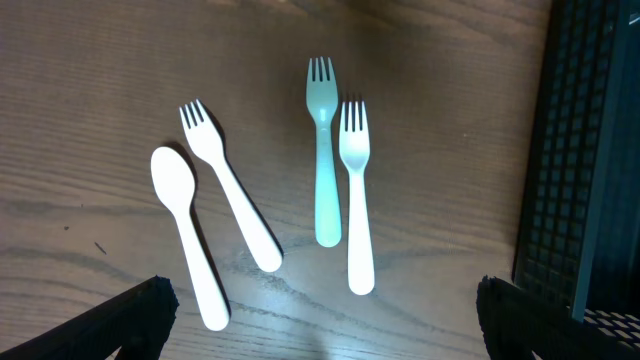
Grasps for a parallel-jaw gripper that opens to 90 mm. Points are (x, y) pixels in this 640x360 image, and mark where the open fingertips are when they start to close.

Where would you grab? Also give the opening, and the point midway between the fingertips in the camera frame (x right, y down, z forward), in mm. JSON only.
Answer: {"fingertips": [[293, 99], [349, 96]], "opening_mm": 47, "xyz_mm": [-1, -70, 275]}

